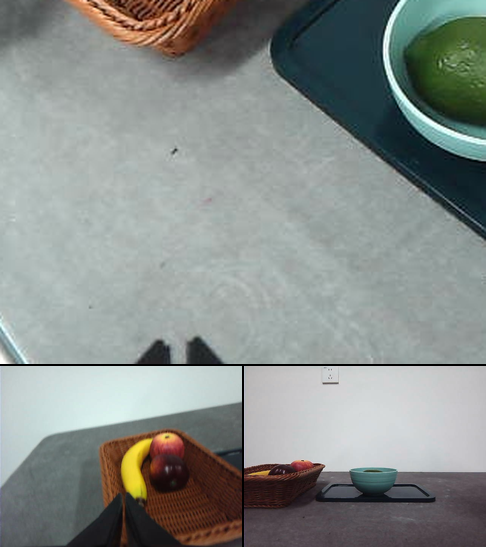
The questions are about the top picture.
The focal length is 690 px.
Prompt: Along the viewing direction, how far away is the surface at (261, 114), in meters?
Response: 0.448 m, roughly.

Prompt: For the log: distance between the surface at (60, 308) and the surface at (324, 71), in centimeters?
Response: Best guess: 22.3 cm.

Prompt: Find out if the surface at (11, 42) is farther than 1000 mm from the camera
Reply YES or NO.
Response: NO

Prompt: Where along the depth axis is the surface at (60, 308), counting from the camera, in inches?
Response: That's 16.1 in.

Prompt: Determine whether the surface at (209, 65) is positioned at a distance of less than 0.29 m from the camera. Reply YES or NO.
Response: NO

